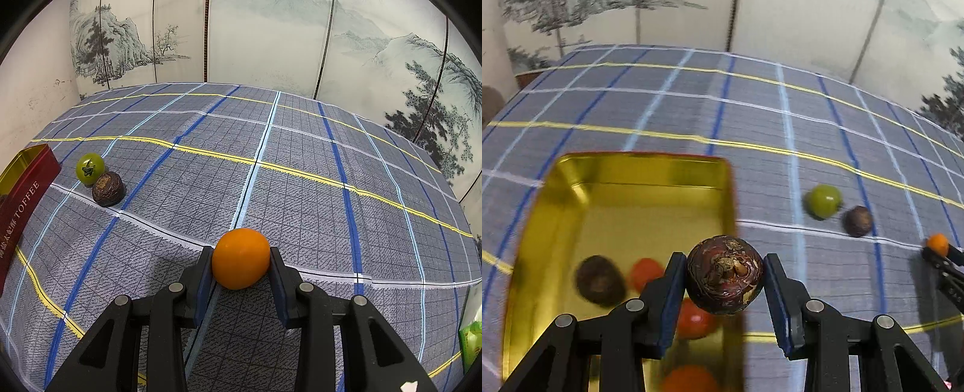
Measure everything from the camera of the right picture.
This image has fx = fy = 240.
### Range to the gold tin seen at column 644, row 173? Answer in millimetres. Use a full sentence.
The z-distance from the camera to the gold tin seen at column 644, row 173 is 233 mm.

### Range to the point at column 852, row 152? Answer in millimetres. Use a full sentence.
The z-distance from the camera to the point at column 852, row 152 is 334 mm.

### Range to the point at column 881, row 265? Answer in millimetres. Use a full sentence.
The z-distance from the camera to the point at column 881, row 265 is 223 mm.

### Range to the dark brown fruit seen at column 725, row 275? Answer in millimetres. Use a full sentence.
The z-distance from the camera to the dark brown fruit seen at column 725, row 275 is 99 mm.

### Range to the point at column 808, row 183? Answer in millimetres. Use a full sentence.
The z-distance from the camera to the point at column 808, row 183 is 282 mm.

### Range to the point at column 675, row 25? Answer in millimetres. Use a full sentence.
The z-distance from the camera to the point at column 675, row 25 is 795 mm.

